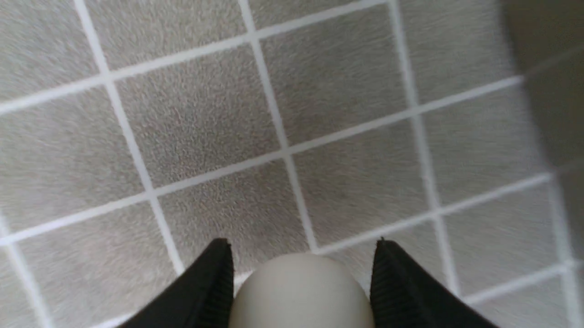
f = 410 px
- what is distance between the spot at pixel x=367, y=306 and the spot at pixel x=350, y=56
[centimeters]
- Best guess: 9 centimeters.
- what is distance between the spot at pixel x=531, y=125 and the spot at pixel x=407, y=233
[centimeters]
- Best guess: 7 centimeters.
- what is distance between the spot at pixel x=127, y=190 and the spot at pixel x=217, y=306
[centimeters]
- Best guess: 7 centimeters.
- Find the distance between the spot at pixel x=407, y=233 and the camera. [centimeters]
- Somewhere near 17 centimeters.
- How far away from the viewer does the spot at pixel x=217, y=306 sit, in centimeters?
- About 10 centimeters from the camera.
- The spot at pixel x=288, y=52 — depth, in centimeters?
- About 15 centimeters from the camera.
